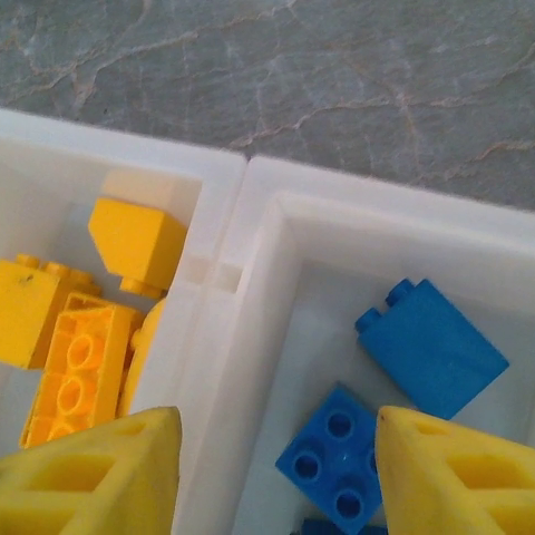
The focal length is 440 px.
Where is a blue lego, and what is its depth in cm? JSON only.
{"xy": [425, 344], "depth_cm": 14.4}
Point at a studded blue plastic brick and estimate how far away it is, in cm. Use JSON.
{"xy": [329, 461], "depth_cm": 13.5}
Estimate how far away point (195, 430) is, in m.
0.108
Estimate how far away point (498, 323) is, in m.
0.170
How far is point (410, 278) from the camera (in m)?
0.160
